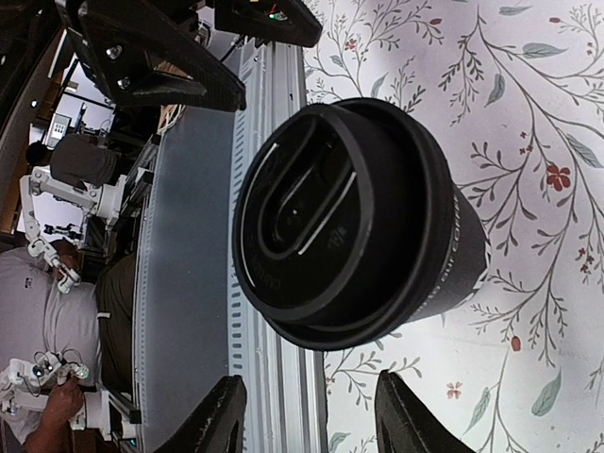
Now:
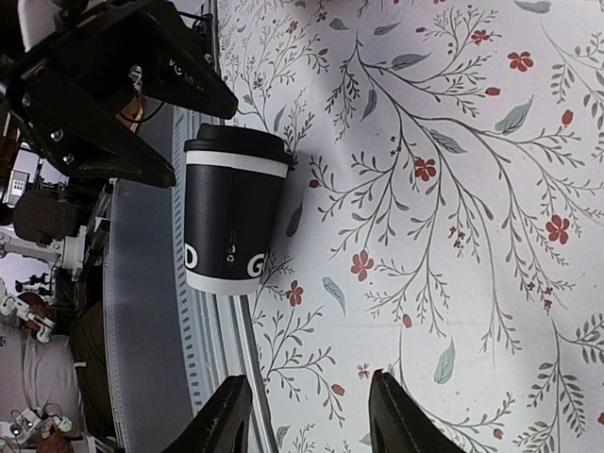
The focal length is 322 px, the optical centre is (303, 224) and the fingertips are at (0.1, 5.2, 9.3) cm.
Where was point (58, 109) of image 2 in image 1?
[120, 17]
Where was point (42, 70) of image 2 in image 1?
out of view
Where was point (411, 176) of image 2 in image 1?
[543, 182]
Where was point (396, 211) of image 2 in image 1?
[522, 219]
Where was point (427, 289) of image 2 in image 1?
[545, 312]
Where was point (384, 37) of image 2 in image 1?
[512, 19]
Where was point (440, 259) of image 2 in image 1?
[563, 281]
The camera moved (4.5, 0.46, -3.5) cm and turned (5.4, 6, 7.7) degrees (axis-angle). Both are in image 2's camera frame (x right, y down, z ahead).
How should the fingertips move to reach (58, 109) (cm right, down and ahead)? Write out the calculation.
Same point in image 1: (120, 17)
Lens distortion: large, but it mostly cancels out here
Without the rotation = (120, 17) rotated by (-5.4, -6, -7.7) degrees = (58, 73)
Parallax in y = 73 - 109 = -36 px
Pixels from centre = 73 - 224 = -151 px
Depth = (focal length * move down - pixels from centre * move ahead) / parallax = (322 * 0.46 - (-151) * (-3.5)) / (-36) = (148.12 - 528.5) / (-36) = -380.38 / (-36) = 10.6 cm
Right of the camera ≈ -10.6 cm
Down from the camera ≈ -5.0 cm
From the fingertips = (right, down, depth) - fingertips = (-10.6, -5.0, 10.6) - (0.1, 5.2, 9.3) = (-10.7, -10.2, 1.3) cm
Is that point where the fingertips would close? no
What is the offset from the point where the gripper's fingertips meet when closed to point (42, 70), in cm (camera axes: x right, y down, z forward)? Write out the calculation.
Same point in image 1: out of view, so can't triangulate
Depth ≈ 10.4 cm
Right of the camera ≈ -12.2 cm
Down from the camera ≈ -7.2 cm
From the fingertips = (right, down, depth) - fingertips = (-12.2, -7.2, 10.4) - (0.1, 5.2, 9.3) = (-12.3, -12.4, 1.1) cm
Is that point where the fingertips would close? no
